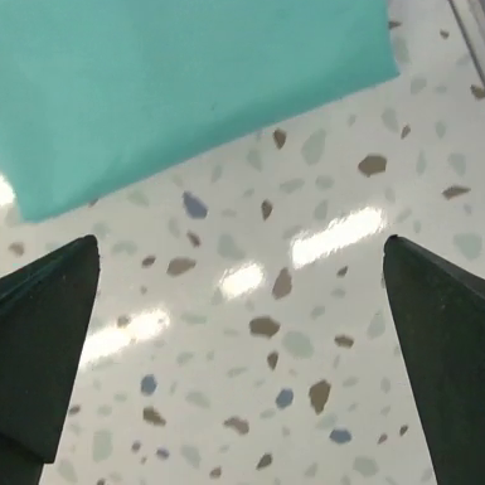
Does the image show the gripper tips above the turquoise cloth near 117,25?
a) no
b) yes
a
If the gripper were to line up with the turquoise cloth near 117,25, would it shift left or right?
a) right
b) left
b
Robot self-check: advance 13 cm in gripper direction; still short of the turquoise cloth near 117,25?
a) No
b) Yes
b
